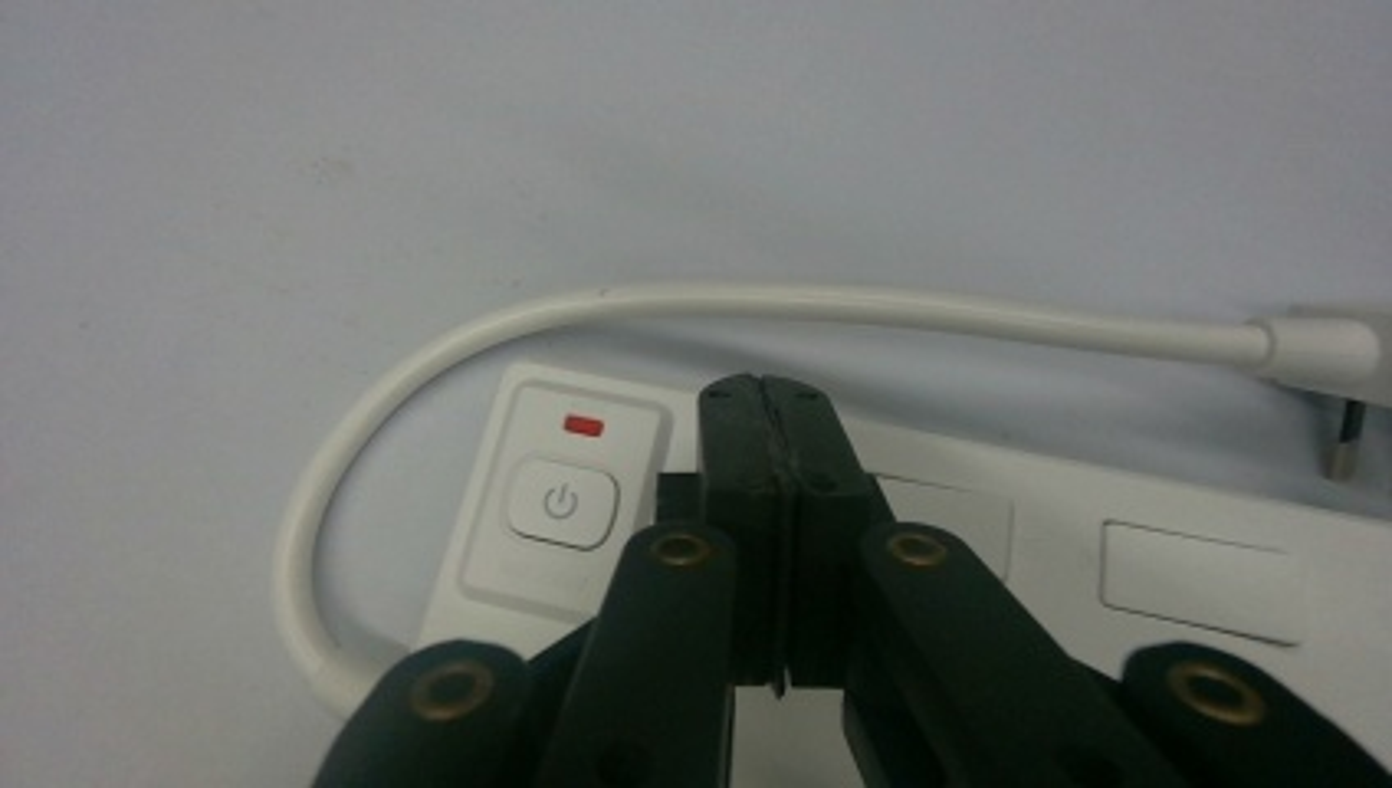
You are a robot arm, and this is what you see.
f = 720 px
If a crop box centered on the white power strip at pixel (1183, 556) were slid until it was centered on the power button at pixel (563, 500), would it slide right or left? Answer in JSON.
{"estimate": "left"}
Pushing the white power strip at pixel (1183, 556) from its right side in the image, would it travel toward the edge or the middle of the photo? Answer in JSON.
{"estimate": "the middle"}
